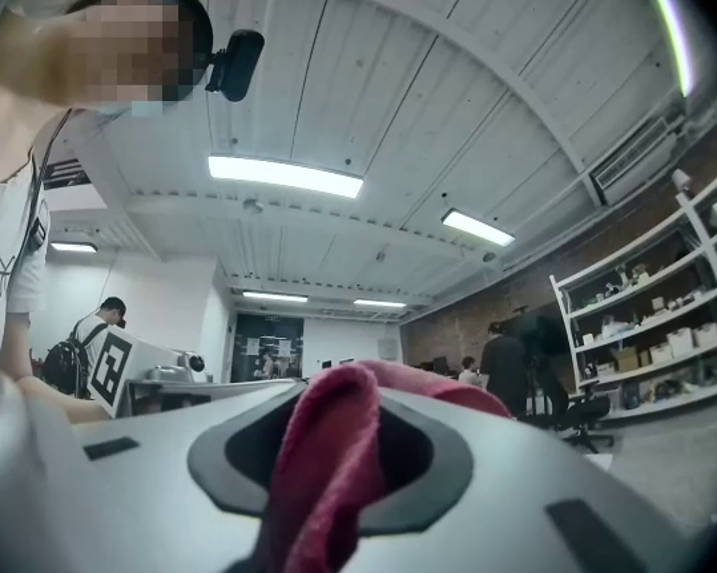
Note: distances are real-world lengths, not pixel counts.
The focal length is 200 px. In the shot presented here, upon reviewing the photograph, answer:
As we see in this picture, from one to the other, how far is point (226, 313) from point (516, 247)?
6.019 meters

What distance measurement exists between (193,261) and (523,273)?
5.853 metres

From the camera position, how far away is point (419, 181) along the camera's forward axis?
2.012 meters

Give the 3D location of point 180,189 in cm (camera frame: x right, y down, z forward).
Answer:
(-200.9, -112.4, 166.0)

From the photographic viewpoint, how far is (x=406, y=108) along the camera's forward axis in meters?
1.310

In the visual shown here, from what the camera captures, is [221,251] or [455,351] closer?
[221,251]

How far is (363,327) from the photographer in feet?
18.177

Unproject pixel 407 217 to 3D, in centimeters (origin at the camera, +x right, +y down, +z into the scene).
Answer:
(65.0, -90.4, 253.4)

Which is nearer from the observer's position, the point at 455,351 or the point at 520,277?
the point at 520,277

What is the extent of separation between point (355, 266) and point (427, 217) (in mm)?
1565

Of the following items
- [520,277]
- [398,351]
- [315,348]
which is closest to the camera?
[520,277]

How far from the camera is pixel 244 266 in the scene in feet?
10.929

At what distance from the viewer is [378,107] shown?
129.6 centimetres

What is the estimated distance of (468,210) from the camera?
8.010ft

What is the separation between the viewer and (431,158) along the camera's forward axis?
1758 millimetres

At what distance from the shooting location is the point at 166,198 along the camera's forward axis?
5.437 feet

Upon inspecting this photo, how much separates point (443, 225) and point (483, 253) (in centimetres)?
122.2

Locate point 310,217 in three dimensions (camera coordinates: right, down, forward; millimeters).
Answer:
(-567, -833, 2290)

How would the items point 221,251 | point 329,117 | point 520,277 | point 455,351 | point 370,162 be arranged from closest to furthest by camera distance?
point 329,117 → point 370,162 → point 221,251 → point 520,277 → point 455,351

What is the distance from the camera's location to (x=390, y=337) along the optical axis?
18.597 feet

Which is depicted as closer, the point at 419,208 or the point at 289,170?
the point at 289,170

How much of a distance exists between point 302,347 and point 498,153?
533.3 cm

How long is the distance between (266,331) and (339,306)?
204.7 cm
